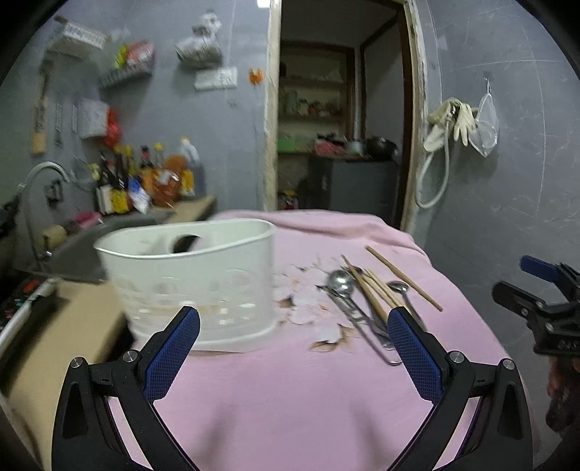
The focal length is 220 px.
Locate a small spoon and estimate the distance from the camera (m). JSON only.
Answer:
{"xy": [399, 288], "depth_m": 0.313}

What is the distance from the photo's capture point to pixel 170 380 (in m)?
0.069

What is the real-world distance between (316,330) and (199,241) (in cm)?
16.8

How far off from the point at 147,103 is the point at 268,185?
684mm

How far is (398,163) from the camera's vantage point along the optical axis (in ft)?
4.227

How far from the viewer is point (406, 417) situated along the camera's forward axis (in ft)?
0.445

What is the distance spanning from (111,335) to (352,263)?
408 millimetres

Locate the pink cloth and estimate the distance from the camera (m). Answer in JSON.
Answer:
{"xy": [290, 391], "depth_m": 0.173}

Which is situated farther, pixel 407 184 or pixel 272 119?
pixel 407 184

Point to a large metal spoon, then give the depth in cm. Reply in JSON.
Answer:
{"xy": [341, 281], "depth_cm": 32.6}

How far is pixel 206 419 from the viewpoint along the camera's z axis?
137mm

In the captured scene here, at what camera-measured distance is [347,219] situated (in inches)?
20.85

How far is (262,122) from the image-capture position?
78.8 cm

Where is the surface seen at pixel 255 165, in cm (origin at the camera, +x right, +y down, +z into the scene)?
(-14.8, -32.2, 85.9)

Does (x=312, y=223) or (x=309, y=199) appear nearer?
(x=312, y=223)

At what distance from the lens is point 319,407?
0.515 feet

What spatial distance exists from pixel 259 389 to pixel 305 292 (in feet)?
0.531

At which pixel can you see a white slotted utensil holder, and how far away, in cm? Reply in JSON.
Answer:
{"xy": [192, 286], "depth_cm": 17.4}

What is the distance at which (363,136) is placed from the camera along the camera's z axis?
1836 millimetres

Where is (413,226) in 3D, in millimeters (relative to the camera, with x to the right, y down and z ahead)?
(636, -93, 1035)
